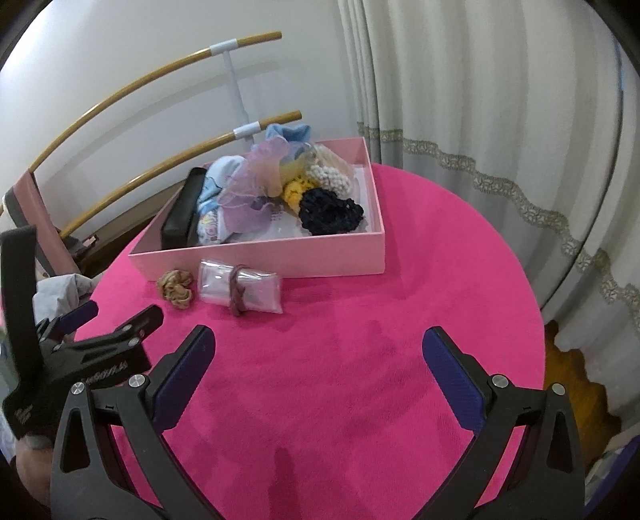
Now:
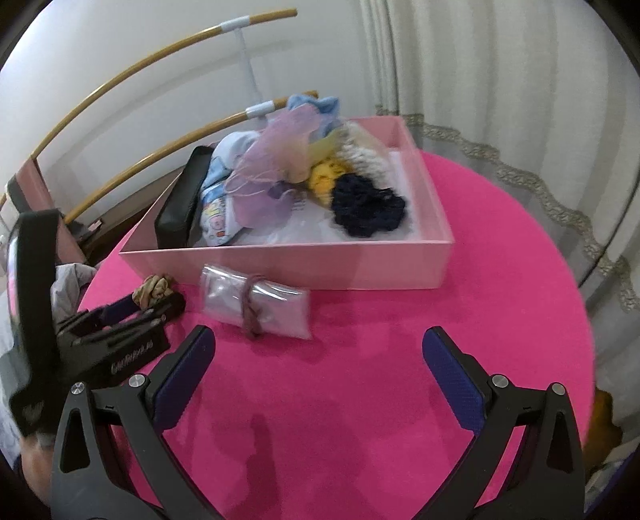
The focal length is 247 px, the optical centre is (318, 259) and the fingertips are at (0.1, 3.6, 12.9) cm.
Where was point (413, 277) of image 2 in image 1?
[361, 263]
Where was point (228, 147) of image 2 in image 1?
[219, 169]
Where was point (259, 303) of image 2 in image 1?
[243, 284]
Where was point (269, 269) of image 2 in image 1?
[251, 261]
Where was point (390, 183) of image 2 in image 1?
[351, 194]
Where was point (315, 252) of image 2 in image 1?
[286, 246]
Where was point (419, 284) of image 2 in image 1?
[368, 270]
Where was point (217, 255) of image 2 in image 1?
[211, 251]
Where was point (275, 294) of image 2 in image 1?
[256, 276]
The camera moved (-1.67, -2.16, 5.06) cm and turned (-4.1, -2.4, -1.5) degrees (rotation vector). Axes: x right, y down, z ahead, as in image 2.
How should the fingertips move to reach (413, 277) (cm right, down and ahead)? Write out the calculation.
Same point in image 1: (361, 263)
Lens distortion: too large to triangulate
Depth ≈ 15.3 cm
Right of the camera ≈ 6.2 cm
Down from the camera ≈ 1.1 cm
From the fingertips = (right, down, depth) - fingertips = (6.2, 1.1, 15.3) - (0.1, 3.6, 12.9) = (6.1, -2.5, 2.4) cm
Would closing now pinch that exact spot? no
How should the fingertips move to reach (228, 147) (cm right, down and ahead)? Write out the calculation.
Same point in image 1: (219, 169)
Lens distortion: too large to triangulate
Depth ≈ 21.3 cm
Right of the camera ≈ -8.8 cm
Down from the camera ≈ -11.0 cm
From the fingertips = (right, down, depth) - fingertips = (-8.8, -11.0, 21.3) - (0.1, 3.6, 12.9) = (-8.9, -14.6, 8.4) cm
Would closing now pinch that exact spot? no
